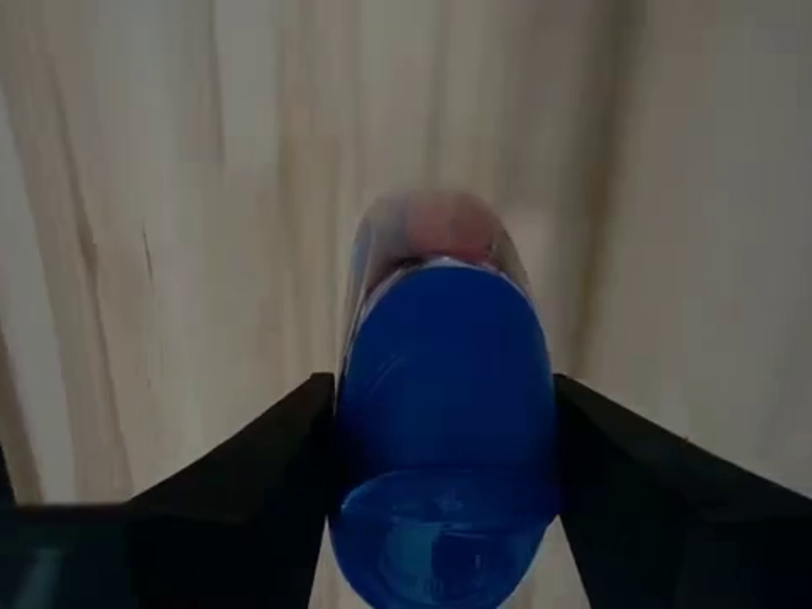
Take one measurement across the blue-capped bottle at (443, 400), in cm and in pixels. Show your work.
Real span ≈ 3.5 cm
Edge pixels: (339, 400), (554, 400)
Span in the image = 554 - 339 = 215 px
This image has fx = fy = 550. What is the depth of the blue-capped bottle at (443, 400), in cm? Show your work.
Depth = focal length · real span / span in the image = 550 · 3.5 / 215 = 9.0 cm
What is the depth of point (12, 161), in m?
0.23
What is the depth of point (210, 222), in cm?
24.2
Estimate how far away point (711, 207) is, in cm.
19.5
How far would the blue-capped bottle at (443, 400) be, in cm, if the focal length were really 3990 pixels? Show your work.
Depth = focal length · real span / span in the image = 3990 · 3.5 / 215 = 65.0 cm
